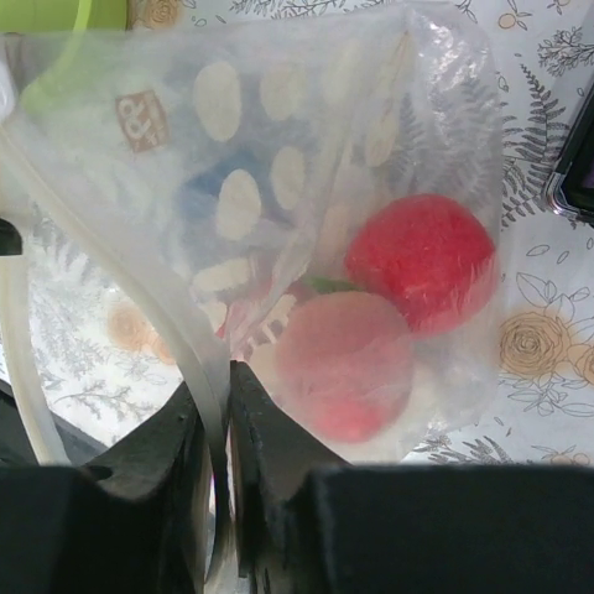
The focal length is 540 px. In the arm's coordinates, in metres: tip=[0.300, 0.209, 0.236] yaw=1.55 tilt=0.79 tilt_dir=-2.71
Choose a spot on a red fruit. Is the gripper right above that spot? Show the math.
Red fruit: at (421, 254)
Where the gripper would land: (363, 272)
Error right in the picture ≈ 0.040 m
Error up in the picture ≈ 0.019 m
Picture right, in the arm's axes = (cos(yaw), sin(yaw)) = (cos(1.55), sin(1.55)) = (0.021, 1.000)
Picture up, in the arm's axes = (-sin(yaw), cos(yaw)) = (-1.000, 0.021)
Move = error right × picture right + error up × picture up = 0.040 × (0.021, 1.000) + 0.019 × (-1.000, 0.021) = (-0.018, 0.040) m
Target = tip + move = (0.300, 0.209) + (-0.018, 0.040) = (0.282, 0.249) m
Length of the move = √((-0.018)² + 0.040²) = 0.044 m
Lined up (within 0.02 m)? 0.044 ≥ 0.02, so no
